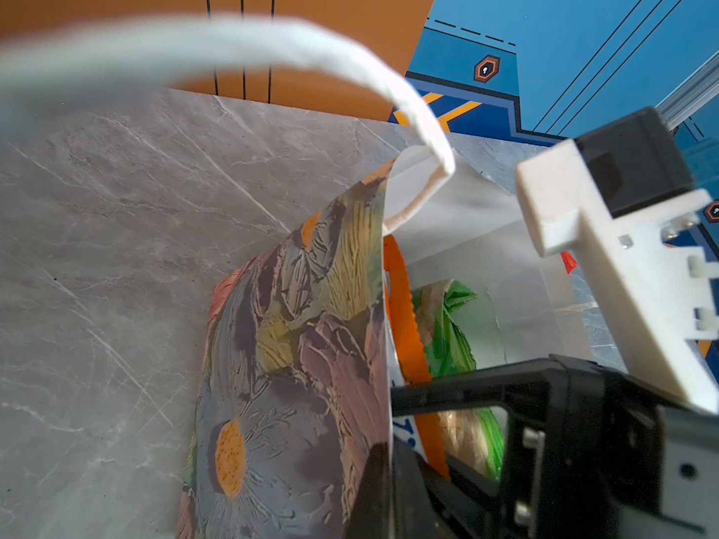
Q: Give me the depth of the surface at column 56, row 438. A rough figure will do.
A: Relative to the camera, the surface at column 56, row 438 sits at a depth of 30cm.
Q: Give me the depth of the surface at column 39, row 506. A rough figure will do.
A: Relative to the camera, the surface at column 39, row 506 sits at a depth of 28cm.
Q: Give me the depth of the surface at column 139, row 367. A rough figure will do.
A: Relative to the camera, the surface at column 139, row 367 sits at a depth of 34cm.
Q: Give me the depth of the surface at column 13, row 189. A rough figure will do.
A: Relative to the camera, the surface at column 13, row 189 sits at a depth of 38cm.
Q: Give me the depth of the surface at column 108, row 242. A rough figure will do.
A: Relative to the camera, the surface at column 108, row 242 sits at a depth of 38cm.
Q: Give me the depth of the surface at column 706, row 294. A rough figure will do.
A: Relative to the camera, the surface at column 706, row 294 sits at a depth of 10cm.
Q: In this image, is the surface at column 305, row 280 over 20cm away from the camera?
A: no
